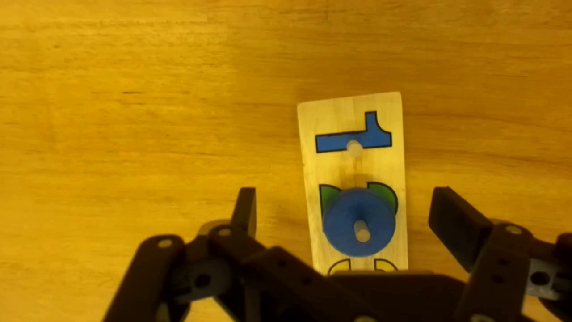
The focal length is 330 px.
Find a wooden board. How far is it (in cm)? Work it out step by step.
Position in the image: (312, 165)
Endpoints: (305, 190), (405, 180)
Size in the image = sqrt((405 - 305)**2 + (190 - 180)**2) = 100 px
Physical size ~ 5.7 cm
Distance = focal length * physical size / size in the image = 330 * 5.7 / 100 = 18.8 cm
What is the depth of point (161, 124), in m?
0.192
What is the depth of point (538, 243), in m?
0.115
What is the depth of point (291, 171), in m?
0.192
